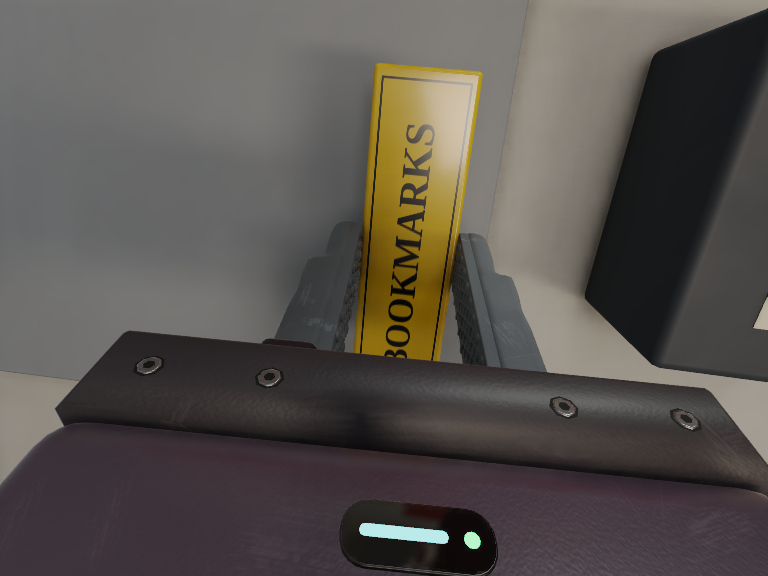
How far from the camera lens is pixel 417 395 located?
7.1 centimetres

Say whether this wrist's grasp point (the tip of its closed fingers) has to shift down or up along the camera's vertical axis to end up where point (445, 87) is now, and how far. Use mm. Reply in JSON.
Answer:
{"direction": "up", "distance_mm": 52}

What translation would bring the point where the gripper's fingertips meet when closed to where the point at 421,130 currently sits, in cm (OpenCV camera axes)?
(0.4, -3.9, -1.9)

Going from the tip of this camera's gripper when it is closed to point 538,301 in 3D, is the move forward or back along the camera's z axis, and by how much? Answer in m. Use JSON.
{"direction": "forward", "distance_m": 0.067}

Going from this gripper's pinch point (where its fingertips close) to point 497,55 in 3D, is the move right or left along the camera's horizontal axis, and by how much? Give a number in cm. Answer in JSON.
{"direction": "right", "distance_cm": 4.1}

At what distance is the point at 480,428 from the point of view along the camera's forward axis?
0.066m

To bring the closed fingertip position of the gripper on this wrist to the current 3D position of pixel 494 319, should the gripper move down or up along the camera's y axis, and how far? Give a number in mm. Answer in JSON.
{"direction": "down", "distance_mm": 23}

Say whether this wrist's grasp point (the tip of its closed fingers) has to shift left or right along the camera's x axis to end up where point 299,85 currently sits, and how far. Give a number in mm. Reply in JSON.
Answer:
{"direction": "left", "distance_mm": 49}

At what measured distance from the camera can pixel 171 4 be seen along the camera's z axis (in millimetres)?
188

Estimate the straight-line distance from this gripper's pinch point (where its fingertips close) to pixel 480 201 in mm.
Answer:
63

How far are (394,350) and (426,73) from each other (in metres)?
0.103

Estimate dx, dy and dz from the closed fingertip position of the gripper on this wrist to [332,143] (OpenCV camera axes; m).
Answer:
(-0.034, -0.055, 0.039)

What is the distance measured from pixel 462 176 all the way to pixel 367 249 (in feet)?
0.143

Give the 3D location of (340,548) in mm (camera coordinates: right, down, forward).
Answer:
(-5, 31, 49)

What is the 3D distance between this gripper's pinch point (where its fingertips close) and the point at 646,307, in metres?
0.097

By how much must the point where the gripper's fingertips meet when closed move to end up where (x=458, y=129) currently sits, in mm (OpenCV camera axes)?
(16, -39, -21)

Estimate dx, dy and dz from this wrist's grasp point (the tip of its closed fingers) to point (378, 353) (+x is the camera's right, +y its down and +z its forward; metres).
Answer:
(-0.012, 0.042, 0.010)

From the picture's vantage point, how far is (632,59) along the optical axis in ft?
0.618

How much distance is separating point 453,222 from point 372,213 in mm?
30

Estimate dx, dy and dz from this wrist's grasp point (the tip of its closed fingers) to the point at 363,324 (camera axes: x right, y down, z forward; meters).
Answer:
(-0.018, 0.029, 0.007)
